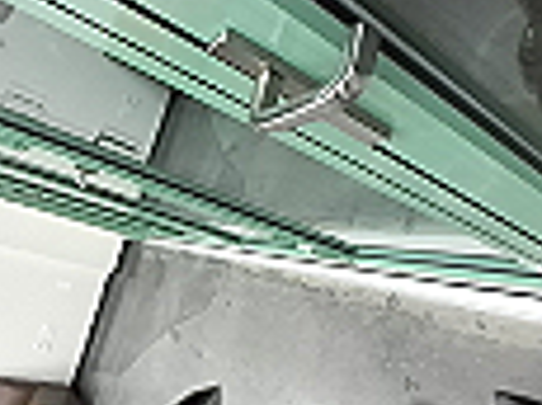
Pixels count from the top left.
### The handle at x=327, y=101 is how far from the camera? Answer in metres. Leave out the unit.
0.27

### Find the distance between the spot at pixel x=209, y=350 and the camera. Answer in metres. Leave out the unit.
2.72

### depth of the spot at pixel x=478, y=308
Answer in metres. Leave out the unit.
1.25

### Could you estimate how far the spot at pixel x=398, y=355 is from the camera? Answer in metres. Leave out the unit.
1.45

